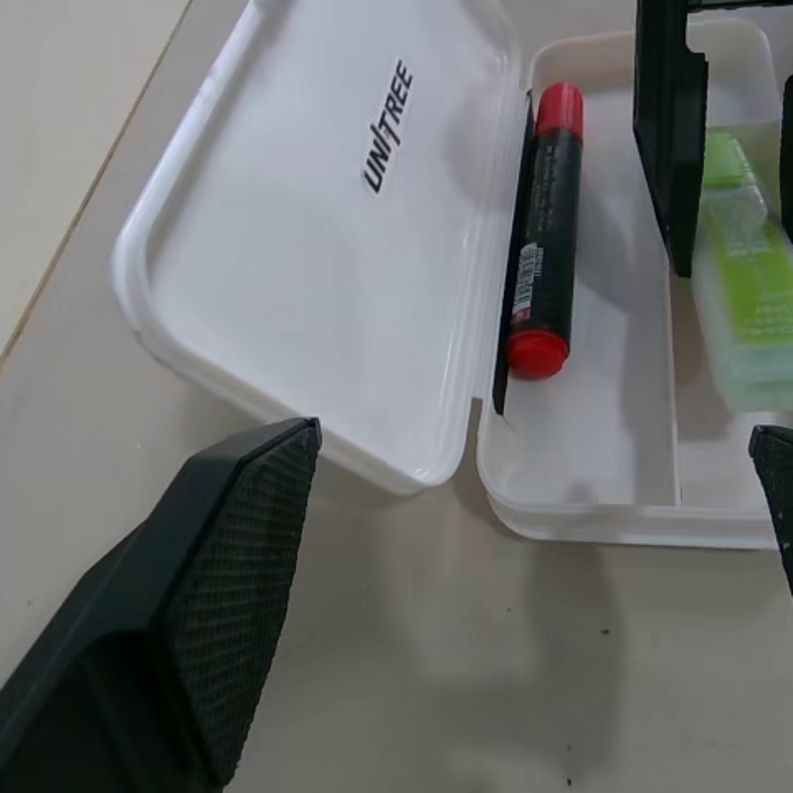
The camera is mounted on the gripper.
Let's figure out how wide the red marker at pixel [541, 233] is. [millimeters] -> 16 mm
